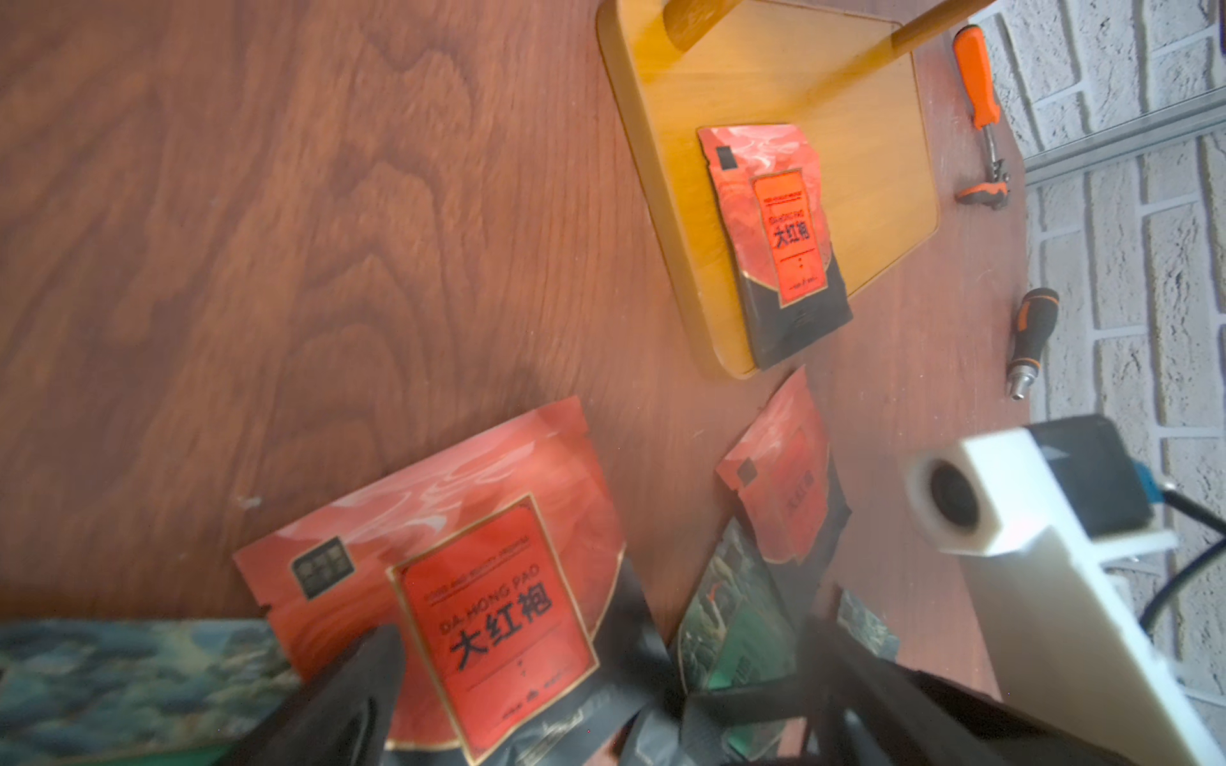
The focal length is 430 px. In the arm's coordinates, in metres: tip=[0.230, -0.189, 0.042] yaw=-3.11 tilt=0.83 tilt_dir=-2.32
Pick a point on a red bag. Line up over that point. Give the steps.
Red bag: pixel (490, 597)
Where the gripper would land: (539, 597)
Error right in the image: about -0.014 m
Error up in the image: about 0.002 m
Image right, in the arm's axes = (cos(yaw), sin(yaw)) = (cos(-3.11), sin(-3.11)) = (-1.000, -0.032)
Image up, in the arm's axes = (-sin(yaw), cos(yaw)) = (0.032, -1.000)
Move = error right * image right + error up * image up = -0.014 * (-1.000, -0.032) + 0.002 * (0.032, -1.000) = (0.014, -0.002) m
Target = tip + move = (0.230, -0.189) + (0.014, -0.002) = (0.244, -0.191) m
Length of the move = sqrt(0.014^2 + (-0.002)^2) = 0.014 m
Lined up already (within 0.02 m)? 0.014 < 0.02, so yes
